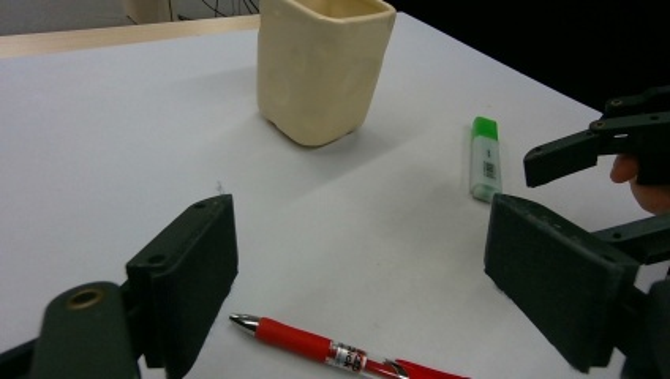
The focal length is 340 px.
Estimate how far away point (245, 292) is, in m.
0.198
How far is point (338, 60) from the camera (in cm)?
24.0
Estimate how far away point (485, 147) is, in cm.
32.8
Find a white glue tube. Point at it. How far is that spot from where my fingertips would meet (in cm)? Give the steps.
Where the fingertips would meet: pixel (364, 212), depth ≈ 11.4 cm
White glue tube: pixel (484, 158), depth ≈ 31.5 cm
Forward = object depth − fingertip depth = 31.5 − 11.4 = 20.1 cm
Right of the fingertips ≈ 12.8 cm
Down from the fingertips ≈ -3.6 cm
Distance = √(forward² + right² + down²) = √(20.1² + 12.8² + (-3.6)²) = 24.1 cm
